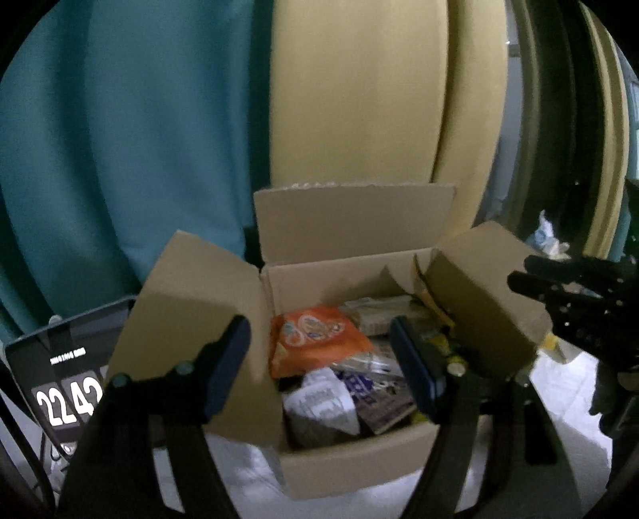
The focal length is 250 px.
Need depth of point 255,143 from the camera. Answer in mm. 265 mm
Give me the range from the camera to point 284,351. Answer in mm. 223 mm
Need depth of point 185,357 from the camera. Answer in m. 0.140 m
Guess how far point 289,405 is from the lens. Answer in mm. 212 mm
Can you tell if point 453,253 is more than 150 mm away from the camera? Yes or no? yes
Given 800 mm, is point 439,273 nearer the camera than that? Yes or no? yes
